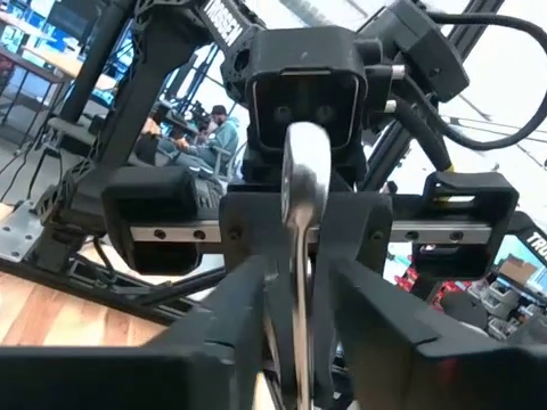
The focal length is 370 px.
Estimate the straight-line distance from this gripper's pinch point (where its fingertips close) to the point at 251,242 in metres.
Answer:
0.050

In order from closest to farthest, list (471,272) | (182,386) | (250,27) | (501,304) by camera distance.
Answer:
(182,386) → (471,272) → (250,27) → (501,304)

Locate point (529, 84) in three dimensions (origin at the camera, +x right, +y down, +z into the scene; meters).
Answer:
(2.398, -1.128, 3.495)

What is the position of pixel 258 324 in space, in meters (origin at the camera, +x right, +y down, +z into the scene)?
(-0.003, 0.027, 0.082)

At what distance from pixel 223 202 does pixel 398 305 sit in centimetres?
10.1

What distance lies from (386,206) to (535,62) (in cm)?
412.2

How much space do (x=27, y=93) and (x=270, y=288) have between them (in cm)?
407.1

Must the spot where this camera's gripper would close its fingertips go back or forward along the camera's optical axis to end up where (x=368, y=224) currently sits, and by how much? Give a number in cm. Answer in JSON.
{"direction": "forward", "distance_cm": 4.8}

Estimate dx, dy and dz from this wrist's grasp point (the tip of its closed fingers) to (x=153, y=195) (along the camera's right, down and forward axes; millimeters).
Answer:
(-64, -25, 63)

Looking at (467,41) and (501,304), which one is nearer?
(467,41)

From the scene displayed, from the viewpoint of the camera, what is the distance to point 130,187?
17.1cm

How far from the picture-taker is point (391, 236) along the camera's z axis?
17.7cm

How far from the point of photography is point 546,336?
2536mm

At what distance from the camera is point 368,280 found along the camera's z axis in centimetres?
8.5

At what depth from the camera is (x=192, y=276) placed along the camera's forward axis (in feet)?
1.967

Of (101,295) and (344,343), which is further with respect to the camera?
(101,295)

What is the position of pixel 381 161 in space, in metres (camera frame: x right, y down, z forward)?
(0.163, -0.067, 0.566)

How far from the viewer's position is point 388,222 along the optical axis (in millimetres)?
158

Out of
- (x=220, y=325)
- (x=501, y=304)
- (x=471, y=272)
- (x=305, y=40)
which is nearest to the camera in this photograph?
(x=220, y=325)

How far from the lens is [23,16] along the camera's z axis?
3833mm

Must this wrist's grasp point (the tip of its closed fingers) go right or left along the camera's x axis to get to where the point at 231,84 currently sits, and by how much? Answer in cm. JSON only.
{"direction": "left", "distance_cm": 4.0}

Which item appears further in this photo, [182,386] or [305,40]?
[305,40]

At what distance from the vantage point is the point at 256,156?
0.592 feet

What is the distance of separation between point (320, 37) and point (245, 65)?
0.120 metres

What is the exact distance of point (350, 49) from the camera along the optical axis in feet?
0.525

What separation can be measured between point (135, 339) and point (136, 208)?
0.385 meters
